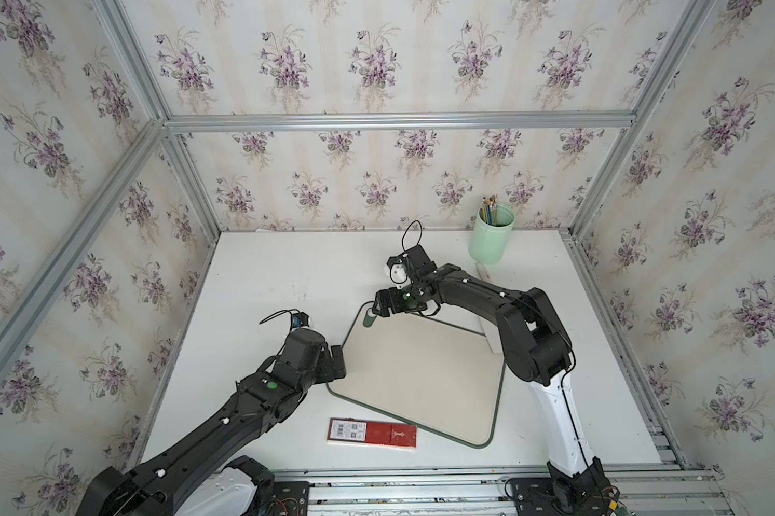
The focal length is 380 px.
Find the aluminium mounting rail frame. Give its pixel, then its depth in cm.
(351, 498), 76.1 cm
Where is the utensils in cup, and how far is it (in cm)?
(489, 206), 105.0 cm
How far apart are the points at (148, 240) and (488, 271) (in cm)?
90.9
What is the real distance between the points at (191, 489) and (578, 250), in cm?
120.4
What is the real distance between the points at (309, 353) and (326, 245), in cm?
63.7
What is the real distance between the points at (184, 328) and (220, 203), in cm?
40.1
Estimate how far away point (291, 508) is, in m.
0.731
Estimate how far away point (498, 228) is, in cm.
105.6
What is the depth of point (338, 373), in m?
0.776
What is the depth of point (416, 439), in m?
0.817
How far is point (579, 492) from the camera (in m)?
0.643
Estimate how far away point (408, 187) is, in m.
1.162
